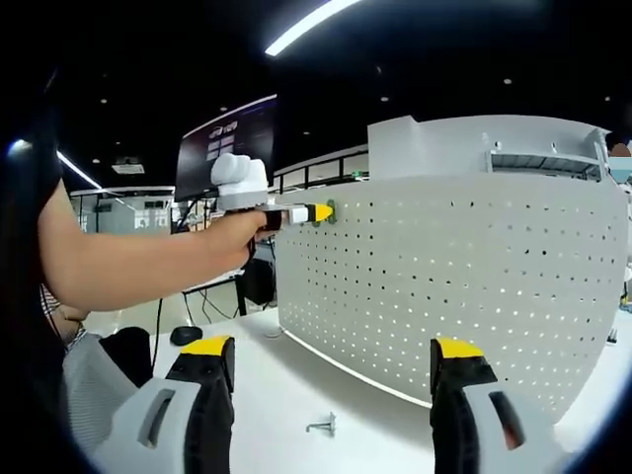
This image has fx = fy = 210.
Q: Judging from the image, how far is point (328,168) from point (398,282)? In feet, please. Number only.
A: 14.4
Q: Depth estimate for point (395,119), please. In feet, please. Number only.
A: 8.6
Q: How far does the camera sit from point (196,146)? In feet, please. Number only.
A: 2.4
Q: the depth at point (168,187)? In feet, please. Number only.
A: 13.9
